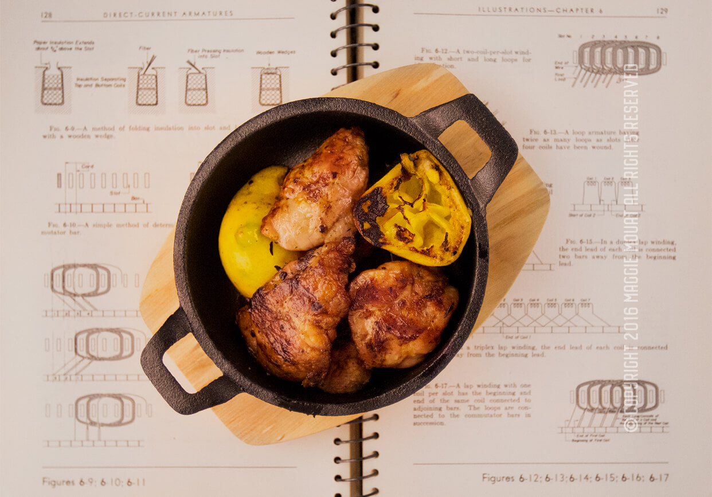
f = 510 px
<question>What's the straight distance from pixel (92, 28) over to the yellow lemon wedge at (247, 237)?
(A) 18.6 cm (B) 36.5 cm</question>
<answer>A</answer>
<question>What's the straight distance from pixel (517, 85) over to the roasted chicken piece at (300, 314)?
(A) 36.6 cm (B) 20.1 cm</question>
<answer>B</answer>
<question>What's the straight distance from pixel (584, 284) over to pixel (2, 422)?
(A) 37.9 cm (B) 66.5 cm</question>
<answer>A</answer>
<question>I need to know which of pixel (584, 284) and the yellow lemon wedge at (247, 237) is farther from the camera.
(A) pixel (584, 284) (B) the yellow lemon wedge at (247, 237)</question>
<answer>A</answer>
